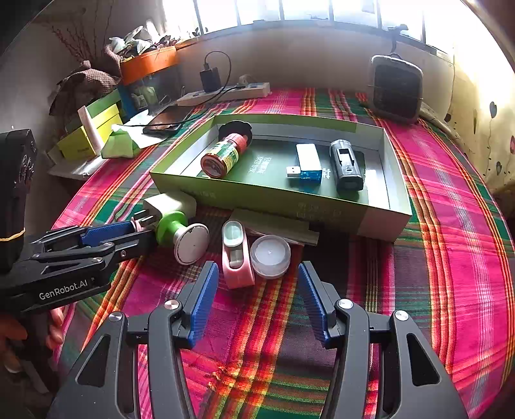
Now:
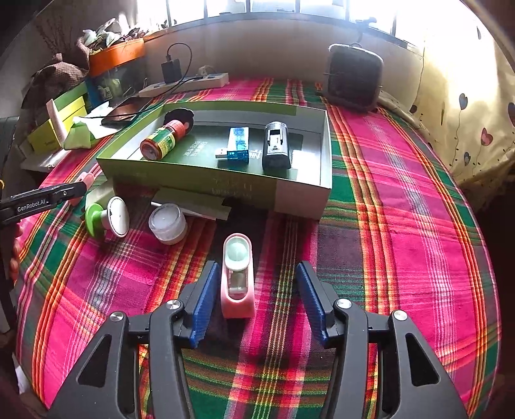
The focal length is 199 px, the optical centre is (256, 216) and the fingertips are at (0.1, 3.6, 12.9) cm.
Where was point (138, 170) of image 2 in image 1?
[206, 189]
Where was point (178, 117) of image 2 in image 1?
[236, 130]
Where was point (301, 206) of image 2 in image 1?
[382, 231]
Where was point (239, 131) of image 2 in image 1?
[307, 149]
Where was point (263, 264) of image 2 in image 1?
[351, 287]
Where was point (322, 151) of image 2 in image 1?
[385, 170]
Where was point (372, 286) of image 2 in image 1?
[436, 301]
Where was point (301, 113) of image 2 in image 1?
[361, 130]
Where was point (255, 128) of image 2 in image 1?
[317, 144]
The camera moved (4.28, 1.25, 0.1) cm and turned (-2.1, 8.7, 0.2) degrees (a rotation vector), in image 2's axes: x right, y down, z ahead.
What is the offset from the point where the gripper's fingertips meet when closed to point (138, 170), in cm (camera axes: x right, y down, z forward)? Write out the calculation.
Match in image 1: (206, 189)
Lens distortion: too large to triangulate
Depth: about 15.6 cm
Right of the camera: about -10.8 cm
Down from the camera: about -4.2 cm
From the fingertips = (right, down, depth) - fingertips = (-10.8, -4.2, 15.6) - (0.1, 3.6, 12.9) = (-10.9, -7.8, 2.7) cm
Would the fingertips close on that exact spot? no
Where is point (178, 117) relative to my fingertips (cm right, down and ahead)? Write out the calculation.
Match in image 1: (236, 130)
Lens distortion: too large to triangulate
Depth: about 22.6 cm
Right of the camera: about -10.3 cm
Down from the camera: about -13.2 cm
From the fingertips = (right, down, depth) - fingertips = (-10.3, -13.2, 22.6) - (0.1, 3.6, 12.9) = (-10.4, -16.8, 9.7) cm
Would the fingertips close on that exact spot? no
